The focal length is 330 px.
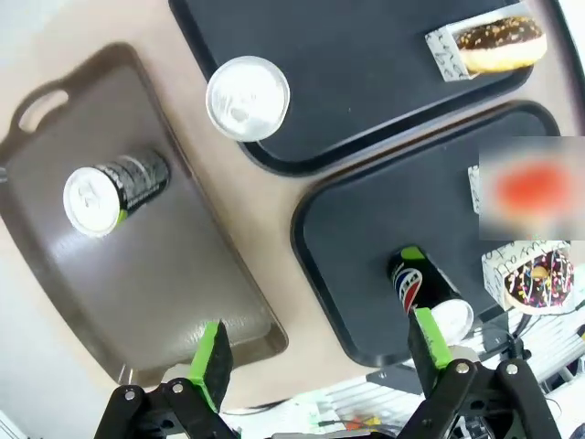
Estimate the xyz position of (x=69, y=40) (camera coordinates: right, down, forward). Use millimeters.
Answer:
(-251, -206, 271)

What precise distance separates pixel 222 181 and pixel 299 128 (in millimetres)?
93

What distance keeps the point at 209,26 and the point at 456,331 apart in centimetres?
36.0

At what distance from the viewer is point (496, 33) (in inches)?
7.67

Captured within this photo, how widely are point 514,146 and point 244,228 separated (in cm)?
31.4

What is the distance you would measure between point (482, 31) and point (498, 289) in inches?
10.86

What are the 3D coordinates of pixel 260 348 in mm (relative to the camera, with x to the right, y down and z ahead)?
(-39, 154, 389)

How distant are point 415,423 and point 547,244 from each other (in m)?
0.367

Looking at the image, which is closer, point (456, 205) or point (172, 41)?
point (172, 41)

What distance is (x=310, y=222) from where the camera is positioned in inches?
13.45

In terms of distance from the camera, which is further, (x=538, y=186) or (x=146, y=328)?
(x=146, y=328)

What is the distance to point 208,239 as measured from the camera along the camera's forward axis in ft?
1.142

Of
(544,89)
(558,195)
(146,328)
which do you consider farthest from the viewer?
(146,328)

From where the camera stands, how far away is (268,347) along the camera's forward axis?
38.6cm

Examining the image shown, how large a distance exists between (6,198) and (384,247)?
1.595ft

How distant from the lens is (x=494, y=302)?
0.380 metres

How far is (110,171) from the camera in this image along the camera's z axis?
21.4cm

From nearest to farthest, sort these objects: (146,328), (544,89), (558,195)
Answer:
(558,195) → (544,89) → (146,328)

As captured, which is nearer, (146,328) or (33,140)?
(33,140)

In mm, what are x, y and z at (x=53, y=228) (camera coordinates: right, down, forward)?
(-304, 5, 347)

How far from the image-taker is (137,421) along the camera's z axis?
9.9 cm

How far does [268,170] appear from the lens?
318 millimetres

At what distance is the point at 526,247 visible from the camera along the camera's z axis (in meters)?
0.327
